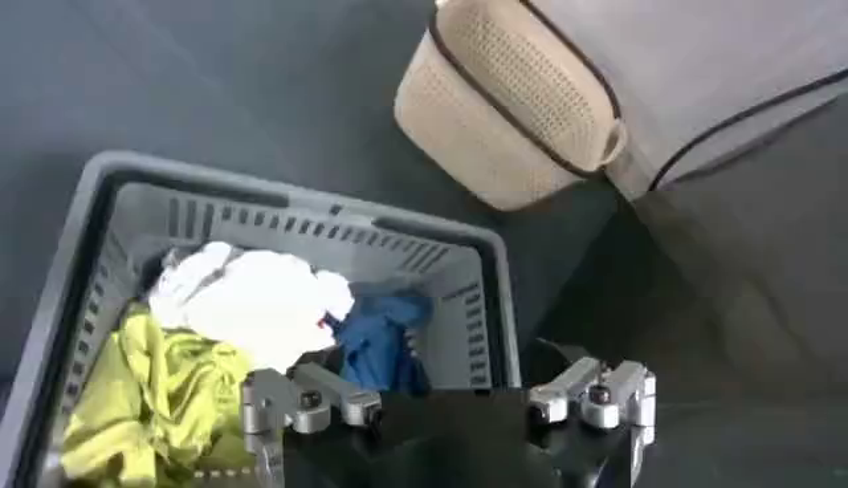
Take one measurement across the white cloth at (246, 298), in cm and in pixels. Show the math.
True size ≈ 19.2 cm
Opposite edges: (174, 267), (332, 336)
Apparent size = √((332 − 174)² + (336 − 267)²) = 172 px
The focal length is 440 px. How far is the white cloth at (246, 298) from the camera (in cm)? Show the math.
Distance from the camera = focal length × true size / apparent size = 440 × 19.2 / 172 = 49.1 cm
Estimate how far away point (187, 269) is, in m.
0.461
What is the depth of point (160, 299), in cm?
45.3
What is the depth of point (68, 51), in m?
0.614
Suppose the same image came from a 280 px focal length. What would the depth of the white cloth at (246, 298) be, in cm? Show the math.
Distance from the camera = focal length × true size / apparent size = 280 × 19.2 / 172 = 31.3 cm
